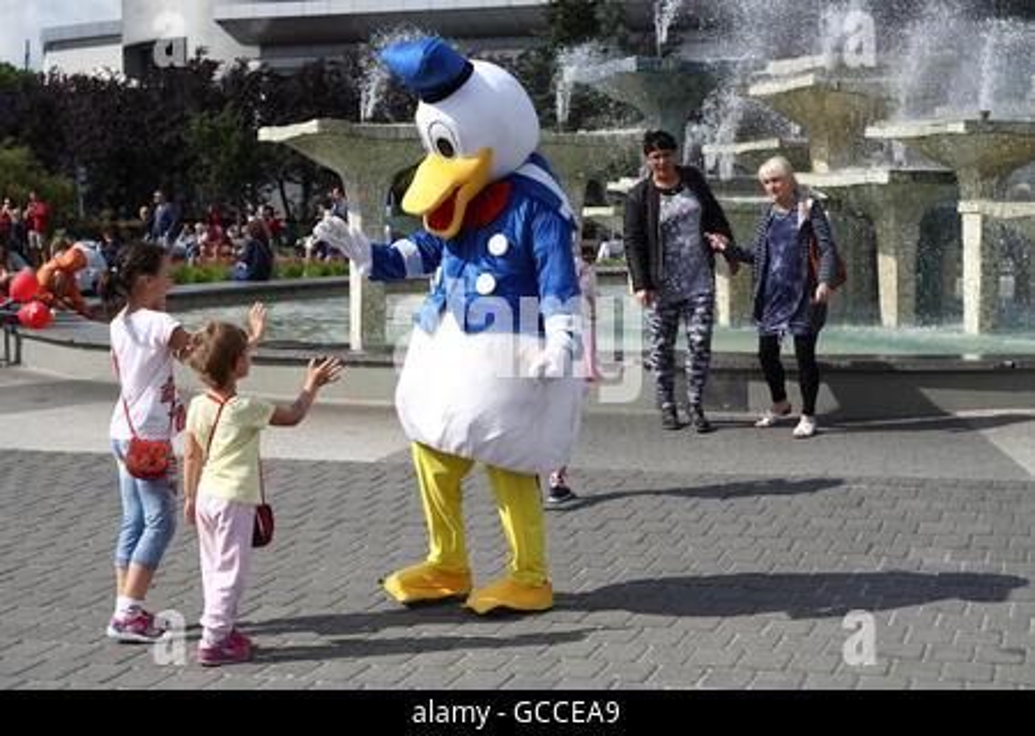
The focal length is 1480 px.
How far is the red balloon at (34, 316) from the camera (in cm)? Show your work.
Edge pixels: (17, 314), (52, 314)
Physical size ≈ 21.6 cm
Apparent size = 52 − 17 = 35 px
Depth = focal length × physical size ÷ apparent size = 1480 × 21.6 ÷ 35 = 913.4 cm
